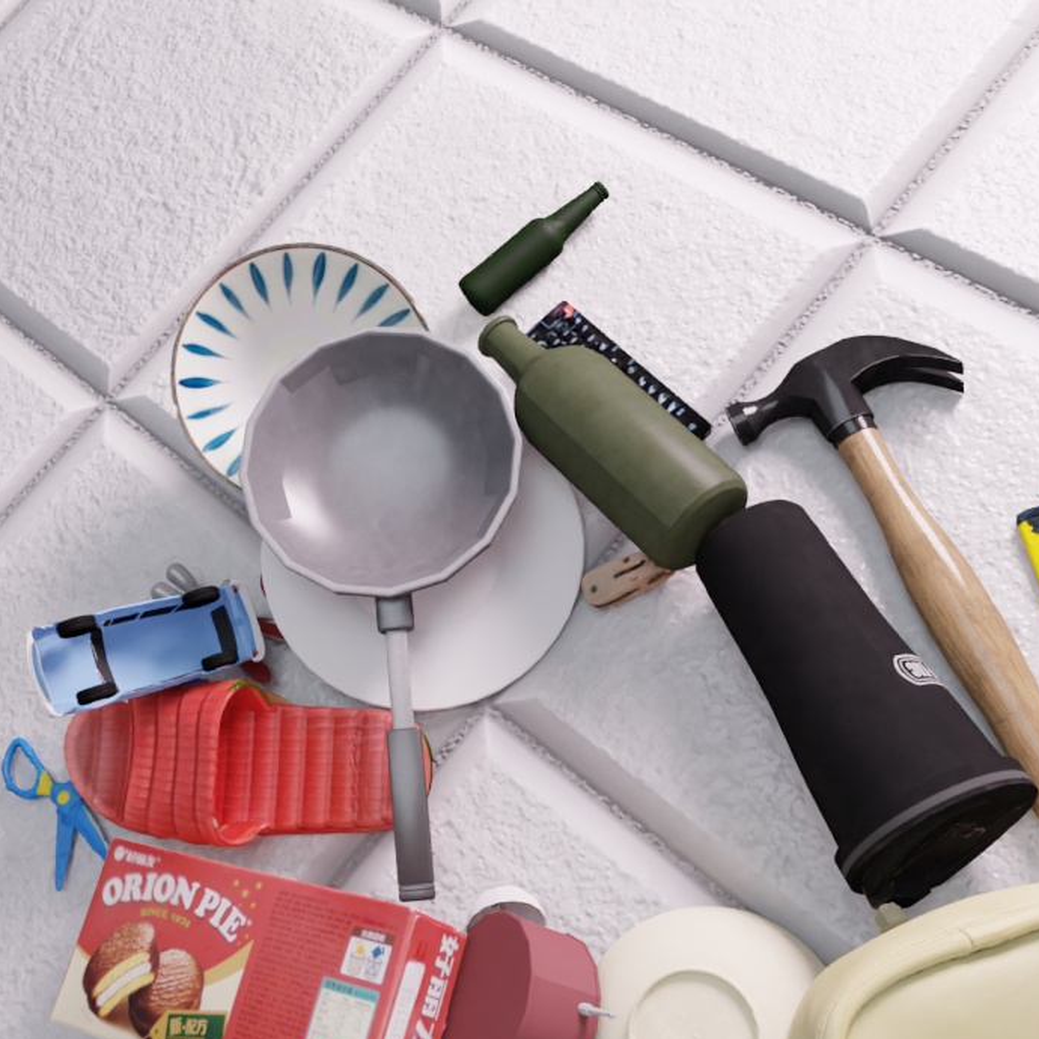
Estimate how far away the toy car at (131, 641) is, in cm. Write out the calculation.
Edge pixels: (34, 677), (257, 618)
True size across the view ≈ 14.4 cm
Size in the image = √((257 − 34)² + (677 − 618)²) = 231 px
Focal length ≈ 1380 px
Depth = focal length × true size ÷ size in the image = 1380 × 14.4 ÷ 231 = 86.0 cm
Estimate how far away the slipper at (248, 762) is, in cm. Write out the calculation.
Edge pixels: (65, 767), (387, 751)
True size across the view ≈ 20.2 cm
Size in the image = √((387 − 65)² + (767 − 751)²) = 322 px
Depth = focal length × true size ÷ size in the image = 1380 × 20.2 ÷ 322 = 86.6 cm
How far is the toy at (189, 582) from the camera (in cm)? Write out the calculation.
Edge pixels: (154, 583), (270, 684)
True size across the view ≈ 10.3 cm
Size in the image = √((270 − 154)² + (684 − 583)²) = 154 px
Depth = focal length × true size ÷ size in the image = 1380 × 10.3 ÷ 154 = 92.3 cm
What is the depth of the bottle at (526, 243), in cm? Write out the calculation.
Edge pixels: (468, 303), (606, 188)
True size across the view ≈ 12.6 cm
Size in the image = √((606 − 468)² + (303 − 188)²) = 180 px
Depth = focal length × true size ÷ size in the image = 1380 × 12.6 ÷ 180 = 96.6 cm
